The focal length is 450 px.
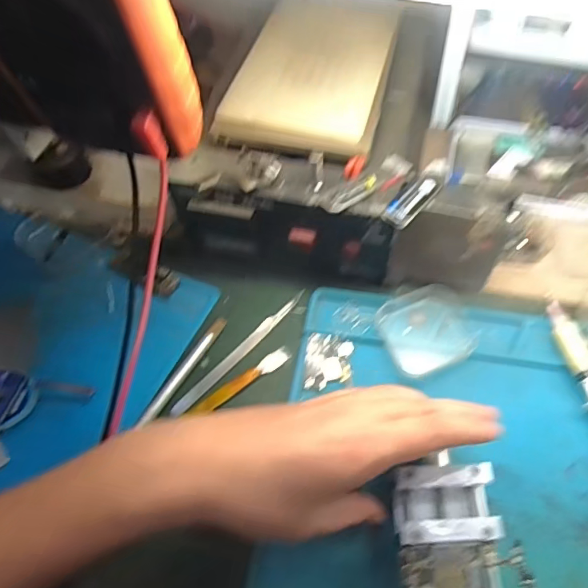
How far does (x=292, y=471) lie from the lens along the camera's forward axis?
0.21 m

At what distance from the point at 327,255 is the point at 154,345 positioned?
14.5cm

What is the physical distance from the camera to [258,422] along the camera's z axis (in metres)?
0.23

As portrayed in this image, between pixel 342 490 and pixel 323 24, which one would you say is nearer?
pixel 342 490

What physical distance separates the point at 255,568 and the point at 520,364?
0.23 m

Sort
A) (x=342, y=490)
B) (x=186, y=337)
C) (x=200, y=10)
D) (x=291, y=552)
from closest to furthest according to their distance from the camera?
(x=342, y=490)
(x=291, y=552)
(x=186, y=337)
(x=200, y=10)

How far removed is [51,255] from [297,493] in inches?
11.90

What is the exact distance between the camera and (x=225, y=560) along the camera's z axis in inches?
10.78

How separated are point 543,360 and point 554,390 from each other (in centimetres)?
2.4

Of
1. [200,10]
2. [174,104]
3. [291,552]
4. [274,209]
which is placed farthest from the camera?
[200,10]

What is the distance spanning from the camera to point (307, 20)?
15.46 inches

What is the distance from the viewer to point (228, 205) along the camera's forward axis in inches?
13.02

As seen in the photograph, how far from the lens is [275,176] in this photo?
1.063ft

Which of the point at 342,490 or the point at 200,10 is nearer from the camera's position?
the point at 342,490

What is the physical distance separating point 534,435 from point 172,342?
27.0 cm

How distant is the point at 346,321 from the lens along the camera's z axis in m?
0.35

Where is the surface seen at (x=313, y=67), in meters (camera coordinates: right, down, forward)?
(0.018, -0.175, 0.363)

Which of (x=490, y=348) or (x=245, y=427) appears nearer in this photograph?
(x=245, y=427)

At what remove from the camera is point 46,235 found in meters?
0.41

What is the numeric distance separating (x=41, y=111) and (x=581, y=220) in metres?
0.41

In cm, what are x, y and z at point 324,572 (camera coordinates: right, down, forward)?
(1.9, 16.7, 26.4)

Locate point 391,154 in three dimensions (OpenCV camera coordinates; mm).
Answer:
(74, -101, 331)

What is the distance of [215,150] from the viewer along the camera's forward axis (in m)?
0.34
